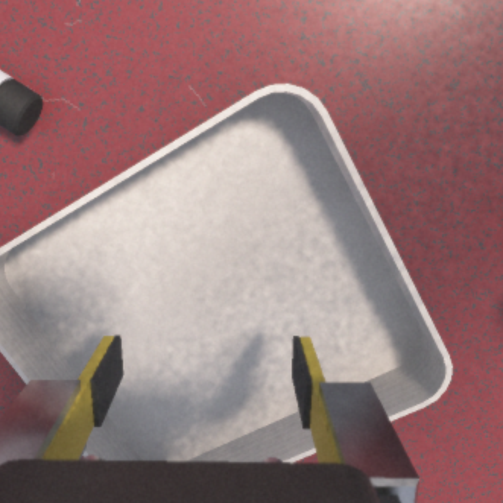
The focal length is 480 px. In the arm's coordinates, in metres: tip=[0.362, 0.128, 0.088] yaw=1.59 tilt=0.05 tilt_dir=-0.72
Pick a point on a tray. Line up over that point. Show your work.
Tray: at (218, 289)
Where the gripper would land: (214, 311)
Error right in the image: about 0.001 m
Error up in the image: about 0.010 m
Image right, in the arm's axes = (cos(yaw), sin(yaw)) = (cos(1.59), sin(1.59)) = (-0.019, 1.000)
Image up, in the arm's axes = (-sin(yaw), cos(yaw)) = (-1.000, -0.019)
Move = error right * image right + error up * image up = 0.001 * (-0.019, 1.000) + 0.010 * (-1.000, -0.019) = (-0.010, 0.001) m
New position = tip + move = (0.362, 0.128) + (-0.010, 0.001) = (0.352, 0.129) m
Distance to move = sqrt((-0.010)^2 + 0.001^2) = 0.010 m
Lined up before moving (within 0.02 m)? 0.010 < 0.02, so yes
